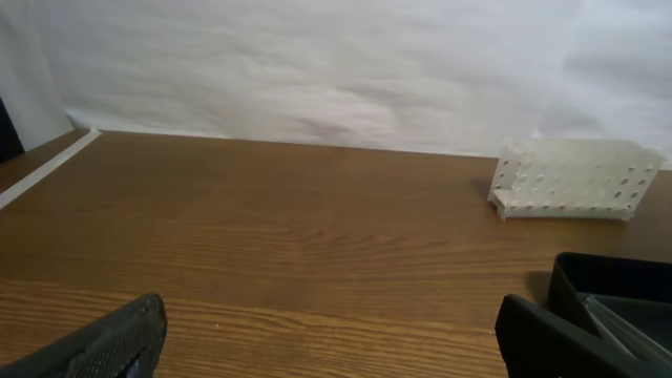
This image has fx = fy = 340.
Give me the depth of the tray at (615, 275). Give it in metres. Answer in JSON. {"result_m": 0.321}
How far do I need to slide sideways to line up with the tray at (615, 275) (metres)? Answer in JSON. Count right as positive. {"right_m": 0.262}
